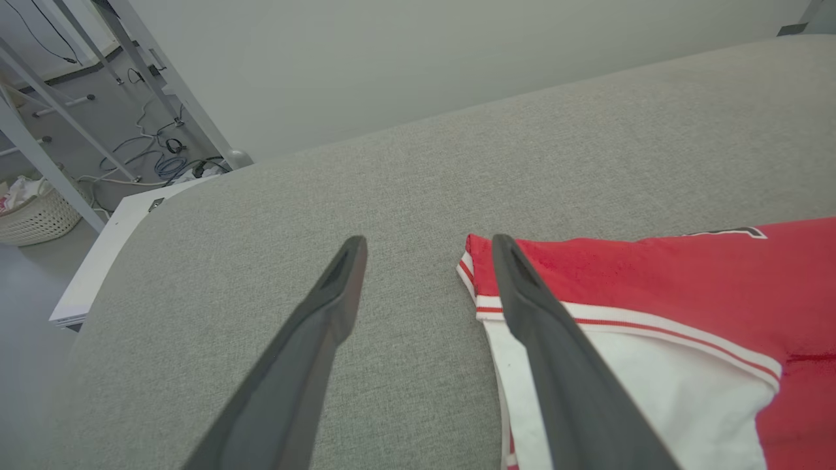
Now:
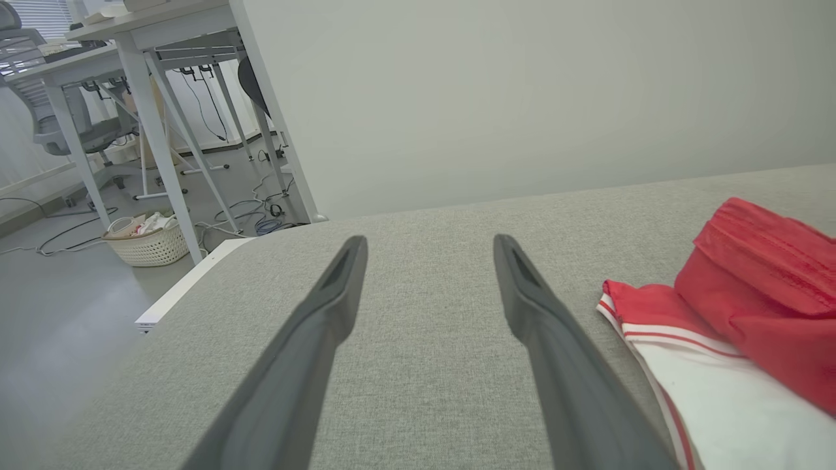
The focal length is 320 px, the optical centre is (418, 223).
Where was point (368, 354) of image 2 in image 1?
[361, 340]
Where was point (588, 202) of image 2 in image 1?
[554, 107]
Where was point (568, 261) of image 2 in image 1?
[553, 186]
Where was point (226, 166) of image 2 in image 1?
[90, 96]
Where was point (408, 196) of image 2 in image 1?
[340, 114]
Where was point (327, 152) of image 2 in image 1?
[224, 69]
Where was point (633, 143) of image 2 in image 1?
[582, 25]
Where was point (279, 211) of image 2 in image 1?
[179, 146]
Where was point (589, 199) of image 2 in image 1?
[555, 103]
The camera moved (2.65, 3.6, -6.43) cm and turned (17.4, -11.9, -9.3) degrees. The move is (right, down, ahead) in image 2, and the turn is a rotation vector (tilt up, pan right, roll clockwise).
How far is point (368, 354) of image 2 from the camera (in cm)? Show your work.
Match in image 1: (361, 340)
Lens distortion: small
Without the rotation = (361, 340) rotated by (-17.4, 11.9, 9.3) degrees = (395, 456)
Shift in y = 456 - 354 = 102 px
Pixels from centre = 456 - 223 = 233 px
Depth = (focal length · move down - pixels from centre · move ahead) / shift = (320 · 3.6 - 233 · (-6.43)) / 102 = (1152 - (-1498.19)) / 102 = 2650.19 / 102 = 26.0 cm
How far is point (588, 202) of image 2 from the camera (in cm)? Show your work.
Match in image 1: (554, 107)
Lens distortion: small
Without the rotation = (554, 107) rotated by (-17.4, 11.9, 9.3) degrees = (642, 231)
Shift in x = 642 - 588 = 54 px
Pixels from centre = 642 - 418 = 224 px
Depth = (focal length · move right - pixels from centre · move ahead) / shift = (320 · 2.65 - 224 · (-6.43)) / 54 = (848 - (-1440.32)) / 54 = 2288.32 / 54 = 42.4 cm
